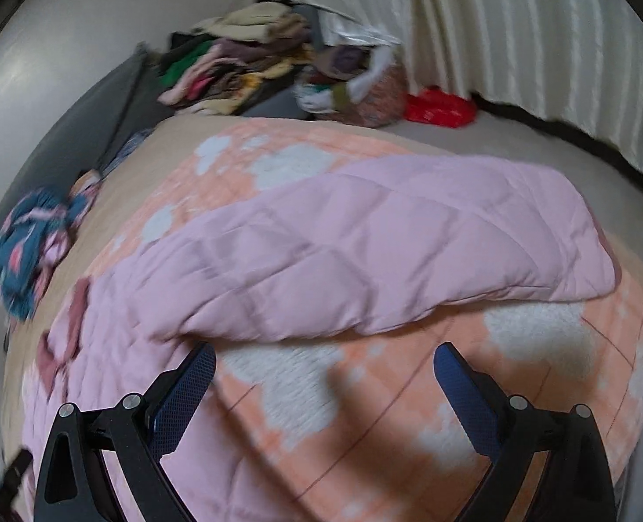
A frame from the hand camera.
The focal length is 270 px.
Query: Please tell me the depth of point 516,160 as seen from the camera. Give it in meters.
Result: The depth is 0.784 meters.
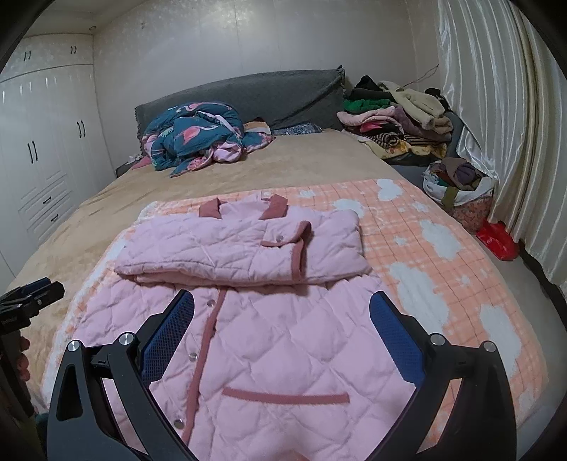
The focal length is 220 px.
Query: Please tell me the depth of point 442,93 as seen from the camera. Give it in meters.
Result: The depth is 1.178 meters.
